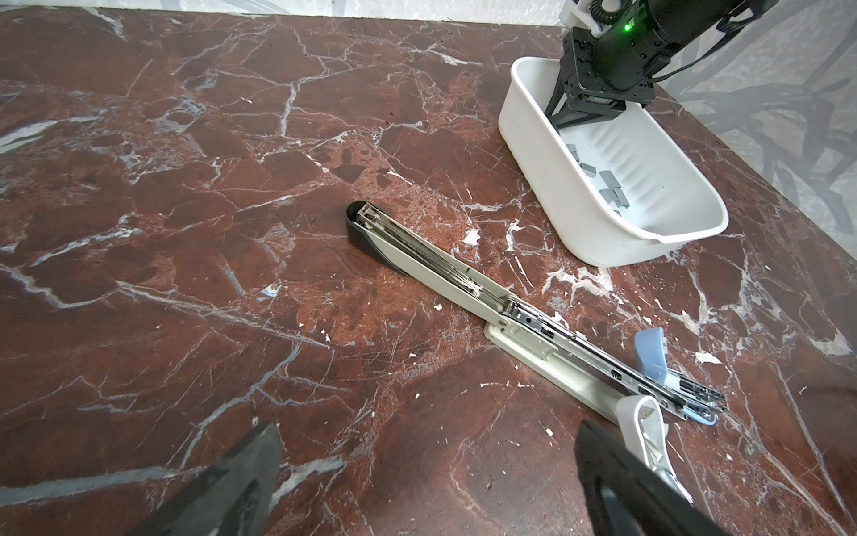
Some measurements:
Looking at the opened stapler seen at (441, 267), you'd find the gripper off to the left in this shot.
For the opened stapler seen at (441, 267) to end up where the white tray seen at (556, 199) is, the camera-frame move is 4.6 in right, 2.4 in up and 2.6 in forward.
